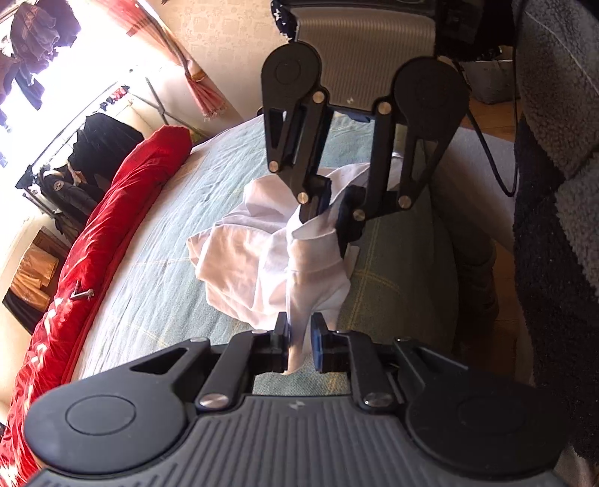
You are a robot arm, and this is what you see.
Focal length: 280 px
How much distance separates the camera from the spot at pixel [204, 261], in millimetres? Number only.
315
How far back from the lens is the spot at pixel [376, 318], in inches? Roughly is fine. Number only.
10
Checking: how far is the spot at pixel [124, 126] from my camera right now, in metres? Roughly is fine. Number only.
1.53
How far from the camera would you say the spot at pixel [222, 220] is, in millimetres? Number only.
337
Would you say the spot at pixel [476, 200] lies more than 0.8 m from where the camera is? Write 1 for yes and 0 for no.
0
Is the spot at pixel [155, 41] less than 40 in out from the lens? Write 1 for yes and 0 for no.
0
